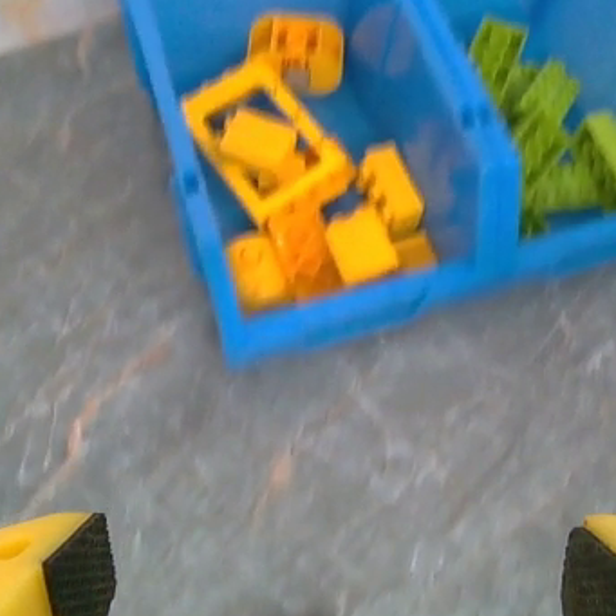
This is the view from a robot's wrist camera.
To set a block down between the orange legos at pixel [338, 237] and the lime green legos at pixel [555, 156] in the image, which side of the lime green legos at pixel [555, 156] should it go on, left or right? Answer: left
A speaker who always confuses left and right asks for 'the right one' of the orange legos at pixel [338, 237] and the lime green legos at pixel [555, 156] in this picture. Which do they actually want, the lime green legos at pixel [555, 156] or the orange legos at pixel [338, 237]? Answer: the orange legos
